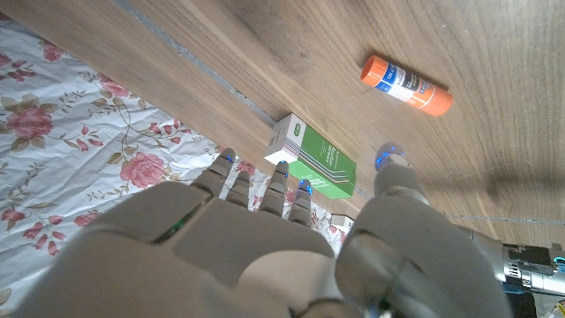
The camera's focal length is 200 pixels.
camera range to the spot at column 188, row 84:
37.1 cm.
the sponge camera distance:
No sponge in view.
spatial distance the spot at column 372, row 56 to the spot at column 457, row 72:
9.1 cm.
